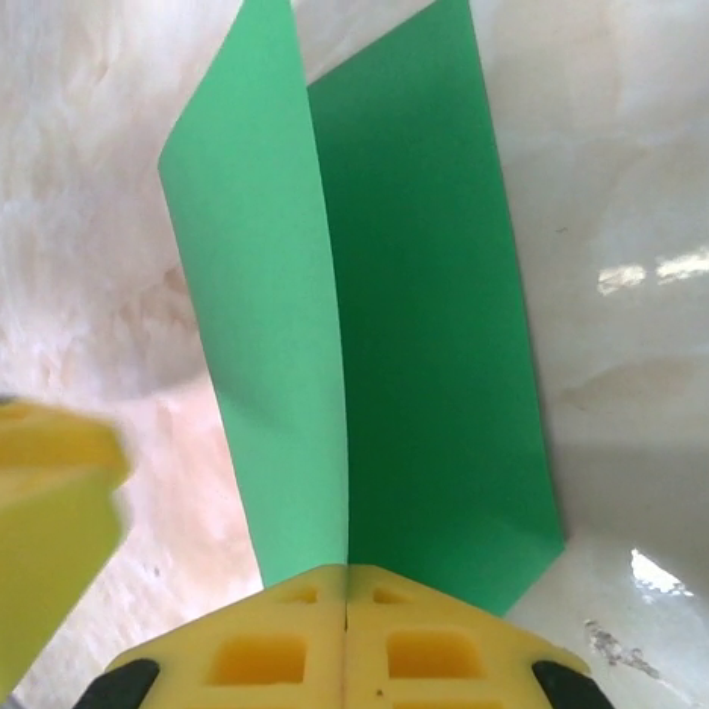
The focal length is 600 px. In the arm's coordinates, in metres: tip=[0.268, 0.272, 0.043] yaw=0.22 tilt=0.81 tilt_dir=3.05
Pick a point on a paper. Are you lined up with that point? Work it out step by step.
Paper: pixel (452, 499)
Spot straight below the gripper: (444, 537)
Offset right in the picture ≈ 0.001 m
Offset up in the picture ≈ 0.007 m
Picture right, in the arm's axes = (cos(yaw), sin(yaw)) = (cos(0.22), sin(0.22)) = (0.976, 0.218)
Picture up, in the arm's axes = (-sin(yaw), cos(yaw)) = (-0.218, 0.976)
Move = offset right × picture right + offset up × picture up = 0.001 × (0.976, 0.218) + 0.007 × (-0.218, 0.976) = (-0.001, 0.007) m
Goal = tip + move = (0.268, 0.272) + (-0.001, 0.007) = (0.267, 0.279) m
Distance to move = √((-0.001)² + 0.007²) = 0.007 m
Lined up (within 0.02 m)? 0.007 < 0.02, so yes
